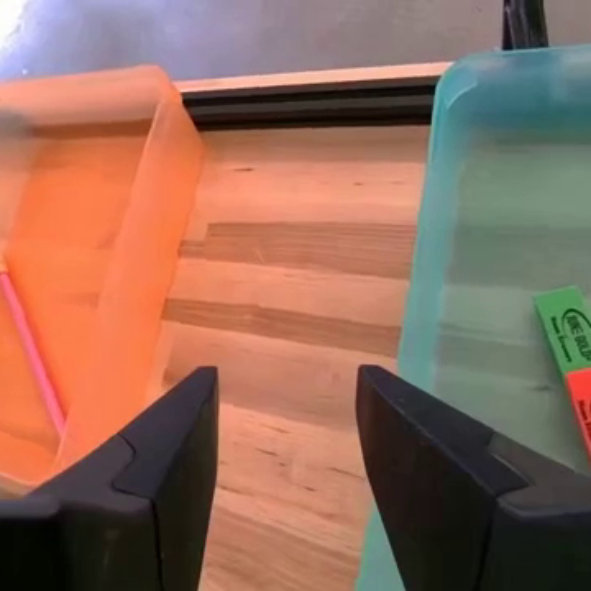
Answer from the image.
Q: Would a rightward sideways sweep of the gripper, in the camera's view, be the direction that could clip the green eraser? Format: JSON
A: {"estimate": "yes"}
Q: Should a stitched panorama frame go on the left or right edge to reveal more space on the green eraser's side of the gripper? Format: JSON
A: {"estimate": "right"}
